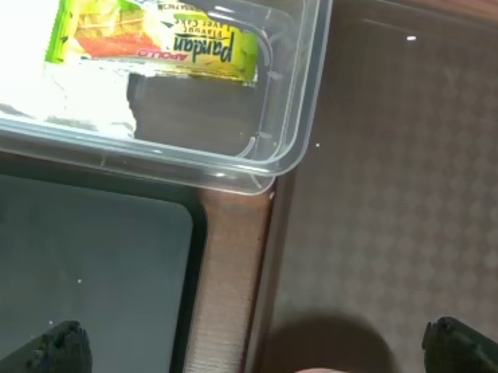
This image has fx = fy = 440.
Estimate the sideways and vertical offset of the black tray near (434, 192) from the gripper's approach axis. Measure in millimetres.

138 right, 77 down

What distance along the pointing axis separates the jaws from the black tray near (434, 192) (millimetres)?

228

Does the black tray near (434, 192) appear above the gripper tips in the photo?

yes

